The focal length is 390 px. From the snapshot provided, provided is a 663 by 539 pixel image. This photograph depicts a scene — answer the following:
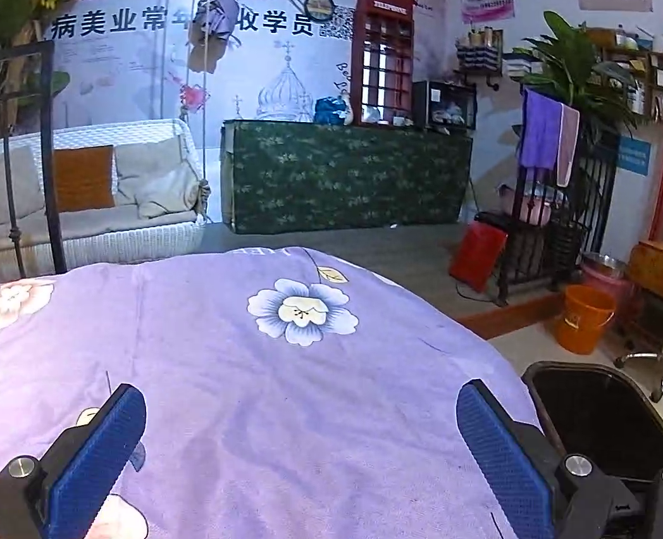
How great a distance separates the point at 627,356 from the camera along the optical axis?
5.096 ft

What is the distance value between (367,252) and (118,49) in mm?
2280

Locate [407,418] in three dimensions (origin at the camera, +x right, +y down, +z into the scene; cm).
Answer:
(7.4, 14.1, 34.7)

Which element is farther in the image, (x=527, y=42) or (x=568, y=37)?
(x=527, y=42)

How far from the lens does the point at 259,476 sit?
0.276 metres

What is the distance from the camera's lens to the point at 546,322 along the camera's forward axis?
1959 mm

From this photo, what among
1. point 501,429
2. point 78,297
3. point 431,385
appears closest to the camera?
point 501,429

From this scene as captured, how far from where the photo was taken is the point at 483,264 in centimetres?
194.1

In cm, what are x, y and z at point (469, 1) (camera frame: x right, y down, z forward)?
(130.4, -242.8, 276.4)

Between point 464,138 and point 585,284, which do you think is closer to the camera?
point 585,284

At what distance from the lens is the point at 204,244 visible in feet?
7.848

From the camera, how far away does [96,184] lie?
1714mm

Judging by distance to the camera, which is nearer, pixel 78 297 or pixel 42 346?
pixel 42 346

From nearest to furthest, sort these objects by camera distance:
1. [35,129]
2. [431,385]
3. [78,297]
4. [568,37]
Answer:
[431,385] < [78,297] < [568,37] < [35,129]

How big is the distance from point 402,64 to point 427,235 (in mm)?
1531

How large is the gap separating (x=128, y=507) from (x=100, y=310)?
330 millimetres

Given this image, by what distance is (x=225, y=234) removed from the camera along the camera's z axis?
261.8 cm

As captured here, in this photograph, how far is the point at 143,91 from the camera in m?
2.343

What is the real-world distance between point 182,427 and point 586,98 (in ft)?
8.333

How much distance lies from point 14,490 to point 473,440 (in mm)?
115

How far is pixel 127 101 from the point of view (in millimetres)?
2319

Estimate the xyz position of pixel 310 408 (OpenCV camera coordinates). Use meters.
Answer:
(-0.019, 0.136, 0.362)

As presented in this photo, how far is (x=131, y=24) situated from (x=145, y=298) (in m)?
2.666
